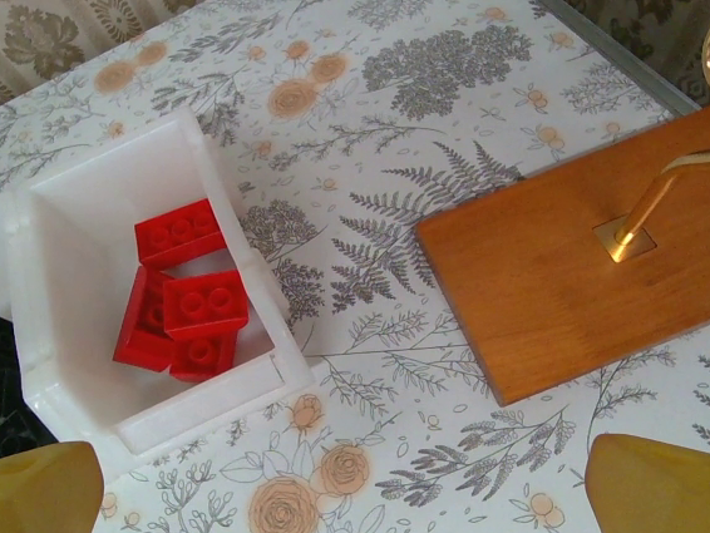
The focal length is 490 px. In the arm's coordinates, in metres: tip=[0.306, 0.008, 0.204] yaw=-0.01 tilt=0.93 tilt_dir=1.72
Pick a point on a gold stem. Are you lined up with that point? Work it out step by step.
Gold stem: pixel (649, 203)
Spot straight below the gripper: (415, 504)
Gap right in the image ≈ 0.133 m
Gap up in the image ≈ 0.132 m
Image right, in the arm's axes = (cos(yaw), sin(yaw)) = (cos(-0.01), sin(-0.01)) = (1.000, -0.010)
Image up, in the arm's axes = (-sin(yaw), cos(yaw)) = (0.010, 1.000)
Move = gap right · image right + gap up · image up = 0.133 · (1.000, -0.010) + 0.132 · (0.010, 1.000) = (0.134, 0.131) m
Target = tip + move = (0.306, 0.008) + (0.134, 0.131) = (0.440, 0.139) m
Distance to move = √(0.134² + 0.131²) = 0.187 m
Lined up (within 0.02 m)? 0.187 ≥ 0.02, so no
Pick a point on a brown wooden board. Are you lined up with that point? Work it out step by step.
Brown wooden board: pixel (573, 241)
Spot straight below the gripper: (415, 504)
Gap right in the image ≈ 0.106 m
Gap up in the image ≈ 0.137 m
Image right, in the arm's axes = (cos(yaw), sin(yaw)) = (cos(-0.01), sin(-0.01)) = (1.000, -0.010)
Image up, in the arm's axes = (-sin(yaw), cos(yaw)) = (0.010, 1.000)
Move = gap right · image right + gap up · image up = 0.106 · (1.000, -0.010) + 0.137 · (0.010, 1.000) = (0.107, 0.136) m
Target = tip + move = (0.306, 0.008) + (0.107, 0.136) = (0.413, 0.144) m
Distance to move = √(0.107² + 0.136²) = 0.173 m
Lined up (within 0.02 m)? 0.173 ≥ 0.02, so no
